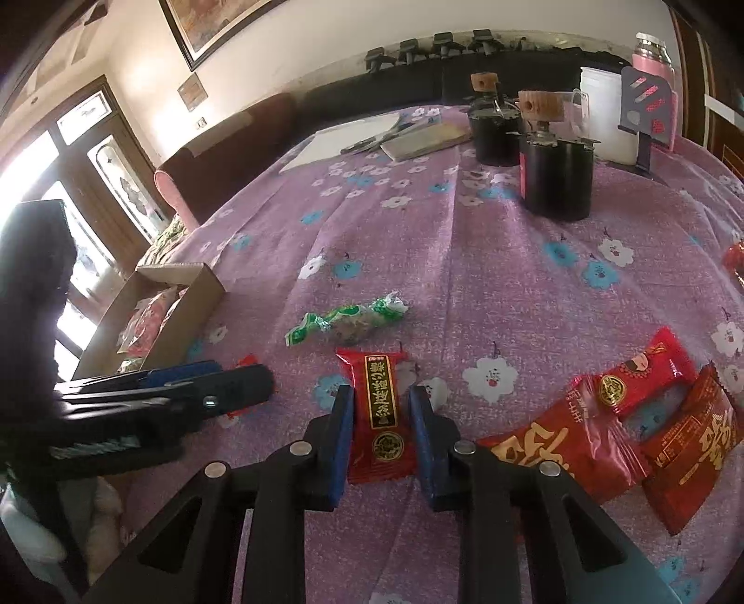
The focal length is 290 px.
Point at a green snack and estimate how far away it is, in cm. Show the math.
Position in the image: (347, 324)
Edges: (285, 339), (407, 308)
Size in the image = √((407 - 285)² + (339 - 308)²) = 126 px
True size ≈ 7.3 cm
Distance = focal length × true size / size in the image = 290 × 7.3 / 126 = 16.8 cm
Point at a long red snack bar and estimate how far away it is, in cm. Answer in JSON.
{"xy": [383, 454], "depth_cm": 10.4}
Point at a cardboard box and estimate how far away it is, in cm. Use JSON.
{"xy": [200, 300], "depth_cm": 21.4}
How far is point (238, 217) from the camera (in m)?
0.348
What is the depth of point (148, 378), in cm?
12.5
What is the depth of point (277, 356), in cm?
17.2
